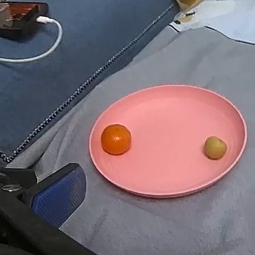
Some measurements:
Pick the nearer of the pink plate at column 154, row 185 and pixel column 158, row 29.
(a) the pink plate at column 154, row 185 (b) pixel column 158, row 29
a
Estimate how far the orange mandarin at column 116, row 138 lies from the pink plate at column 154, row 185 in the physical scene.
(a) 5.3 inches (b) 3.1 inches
b
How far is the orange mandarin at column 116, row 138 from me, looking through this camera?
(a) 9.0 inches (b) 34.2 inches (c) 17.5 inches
c
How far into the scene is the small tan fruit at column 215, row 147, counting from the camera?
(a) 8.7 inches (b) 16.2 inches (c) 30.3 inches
b
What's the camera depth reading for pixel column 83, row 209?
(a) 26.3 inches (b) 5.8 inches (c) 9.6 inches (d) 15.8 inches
d
